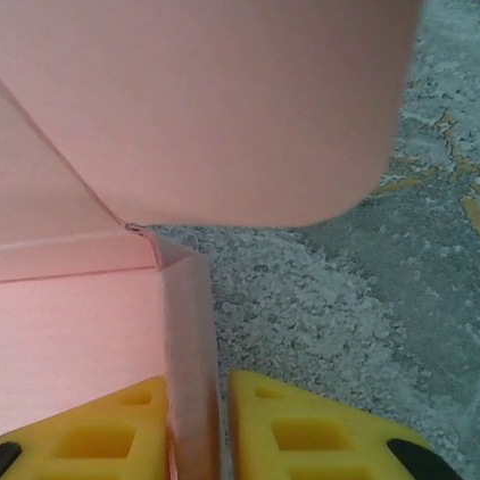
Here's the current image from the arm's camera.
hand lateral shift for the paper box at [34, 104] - left 46 millimeters
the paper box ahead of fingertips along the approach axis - 55 millimeters
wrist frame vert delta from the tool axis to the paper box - up 51 millimeters
